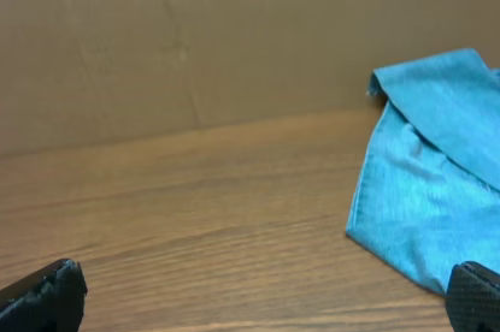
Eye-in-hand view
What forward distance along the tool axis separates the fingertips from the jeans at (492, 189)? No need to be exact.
30 cm
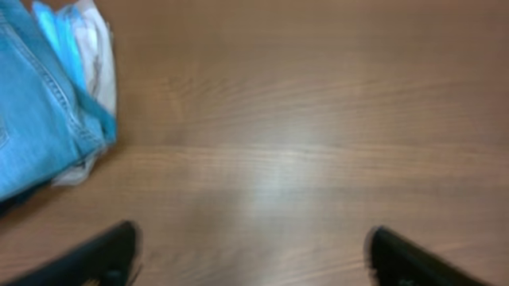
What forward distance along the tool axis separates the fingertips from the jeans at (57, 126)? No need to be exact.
20 cm
